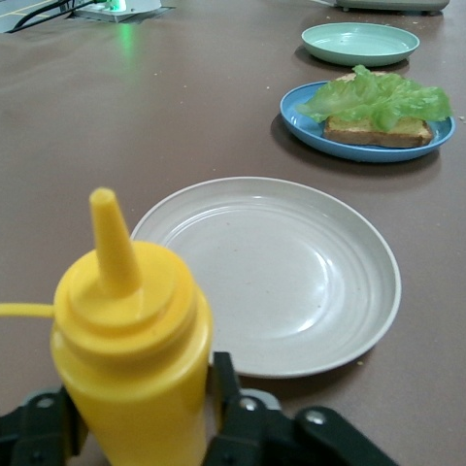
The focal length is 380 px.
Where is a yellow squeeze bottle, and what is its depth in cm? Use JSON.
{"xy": [130, 339], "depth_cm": 9.2}
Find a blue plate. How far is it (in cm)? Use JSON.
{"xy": [439, 128], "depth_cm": 43.7}
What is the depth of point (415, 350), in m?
0.248
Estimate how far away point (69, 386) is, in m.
0.101
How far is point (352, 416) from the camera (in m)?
0.218
